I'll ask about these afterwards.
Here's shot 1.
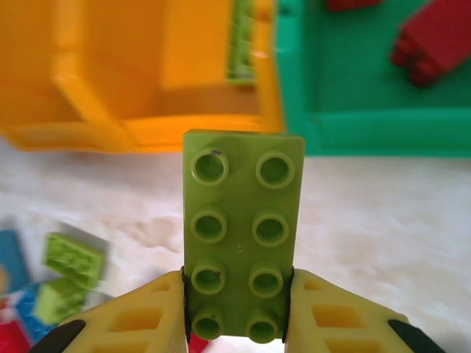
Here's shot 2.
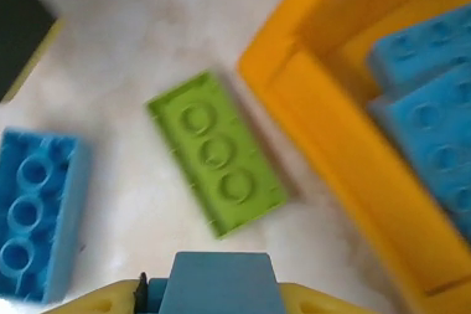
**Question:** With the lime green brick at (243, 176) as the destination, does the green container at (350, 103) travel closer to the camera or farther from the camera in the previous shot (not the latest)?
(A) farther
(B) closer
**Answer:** (B)

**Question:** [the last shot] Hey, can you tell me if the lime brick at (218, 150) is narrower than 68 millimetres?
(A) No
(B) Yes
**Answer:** (B)

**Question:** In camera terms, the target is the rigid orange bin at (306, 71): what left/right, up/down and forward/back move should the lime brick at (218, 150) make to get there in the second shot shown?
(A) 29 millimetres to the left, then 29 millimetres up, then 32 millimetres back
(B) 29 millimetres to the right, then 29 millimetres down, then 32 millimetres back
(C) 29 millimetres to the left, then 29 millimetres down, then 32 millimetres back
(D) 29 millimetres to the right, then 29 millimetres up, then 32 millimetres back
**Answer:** (D)

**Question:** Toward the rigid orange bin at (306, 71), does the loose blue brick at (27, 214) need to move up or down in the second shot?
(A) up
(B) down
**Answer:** (A)

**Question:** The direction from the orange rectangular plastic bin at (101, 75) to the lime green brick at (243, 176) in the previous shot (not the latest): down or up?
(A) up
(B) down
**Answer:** (B)

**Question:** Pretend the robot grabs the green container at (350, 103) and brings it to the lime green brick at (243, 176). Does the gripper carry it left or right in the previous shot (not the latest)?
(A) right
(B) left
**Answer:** (B)

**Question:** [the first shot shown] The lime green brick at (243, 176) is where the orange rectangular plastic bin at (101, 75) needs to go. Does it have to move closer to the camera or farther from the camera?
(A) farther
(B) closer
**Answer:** (B)

